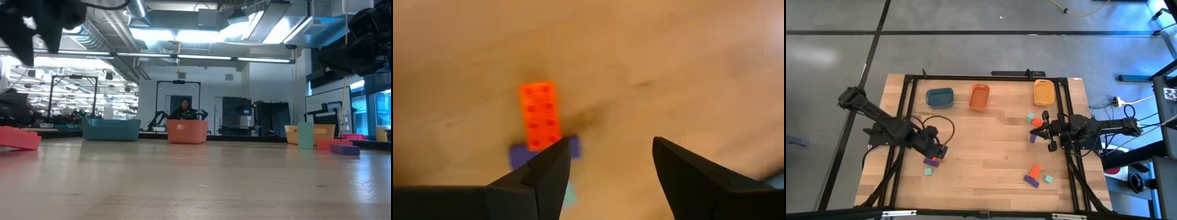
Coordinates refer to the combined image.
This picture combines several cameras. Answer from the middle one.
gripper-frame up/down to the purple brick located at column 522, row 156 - 0.06 m down
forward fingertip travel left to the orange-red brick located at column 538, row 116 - 0.08 m
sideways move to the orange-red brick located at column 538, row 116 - 0.06 m to the left
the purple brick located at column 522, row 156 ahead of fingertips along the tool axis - 0.09 m
